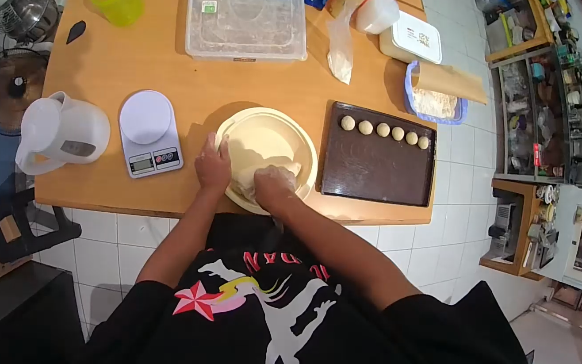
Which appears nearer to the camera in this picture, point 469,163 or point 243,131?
point 243,131

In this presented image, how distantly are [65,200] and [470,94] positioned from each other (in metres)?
1.205

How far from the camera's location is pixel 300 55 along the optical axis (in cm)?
59.3

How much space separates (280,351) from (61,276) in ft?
5.370

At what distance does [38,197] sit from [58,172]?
10.1 cm

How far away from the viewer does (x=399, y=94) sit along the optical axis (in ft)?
2.394

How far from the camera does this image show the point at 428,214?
0.779m

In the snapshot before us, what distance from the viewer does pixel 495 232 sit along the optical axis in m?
1.856

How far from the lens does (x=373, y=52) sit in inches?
27.97

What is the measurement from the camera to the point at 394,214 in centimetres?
76.0

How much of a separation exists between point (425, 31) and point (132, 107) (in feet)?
2.741

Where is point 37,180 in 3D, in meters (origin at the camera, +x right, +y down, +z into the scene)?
(-0.670, 0.001, 0.490)

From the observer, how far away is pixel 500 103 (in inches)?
69.88

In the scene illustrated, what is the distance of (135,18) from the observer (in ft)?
1.724

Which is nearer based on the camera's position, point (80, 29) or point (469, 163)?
point (80, 29)

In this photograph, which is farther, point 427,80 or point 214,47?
point 427,80

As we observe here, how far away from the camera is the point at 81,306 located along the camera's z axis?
3.625ft

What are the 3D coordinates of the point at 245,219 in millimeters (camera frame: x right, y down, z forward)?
(-88, 73, 526)

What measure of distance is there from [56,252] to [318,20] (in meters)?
1.741

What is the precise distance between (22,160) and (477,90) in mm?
1199

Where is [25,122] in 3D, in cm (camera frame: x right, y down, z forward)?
(-49.4, -11.2, 31.8)
